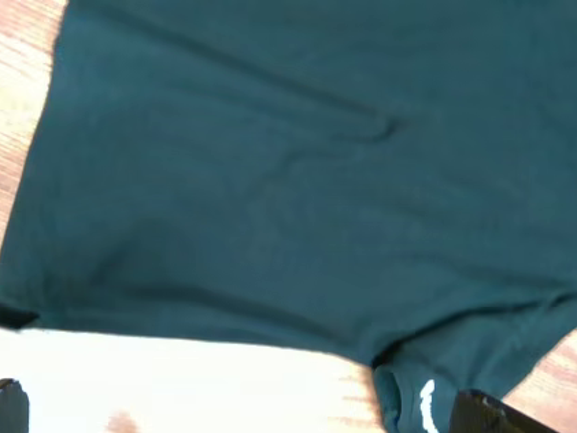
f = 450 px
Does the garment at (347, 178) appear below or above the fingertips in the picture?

In the picture, the garment at (347, 178) is above the fingertips.

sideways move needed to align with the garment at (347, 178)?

For the garment: 9.8cm right.

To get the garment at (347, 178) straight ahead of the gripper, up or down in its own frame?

Go down.

